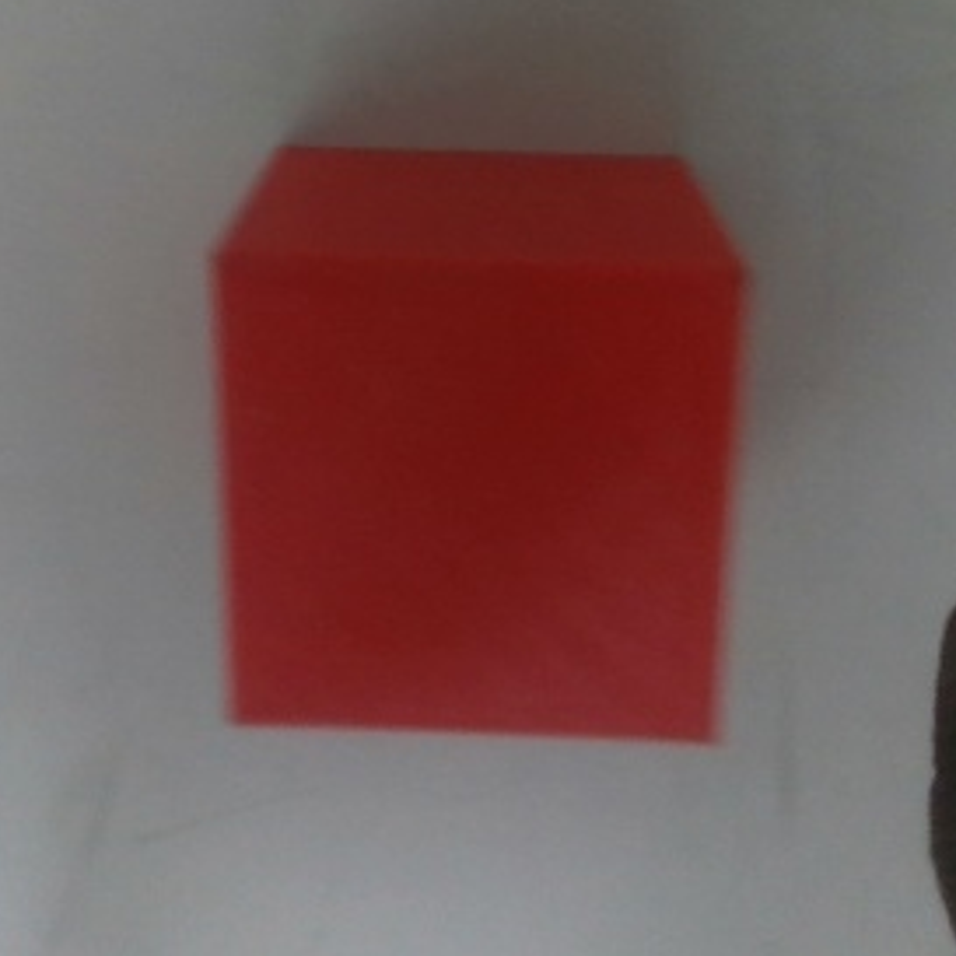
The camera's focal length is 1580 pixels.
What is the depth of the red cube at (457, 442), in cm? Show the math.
True span ≈ 4.6 cm
Edge pixels: (221, 435), (732, 452)
Span in pixels = √((732 − 221)² + (452 − 435)²) = 511 px
Distance = focal length × true span ÷ span in pixels = 1580 × 4.6 ÷ 511 = 14.2 cm
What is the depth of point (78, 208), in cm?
18.8
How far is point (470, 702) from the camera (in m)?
0.15
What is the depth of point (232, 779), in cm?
21.0
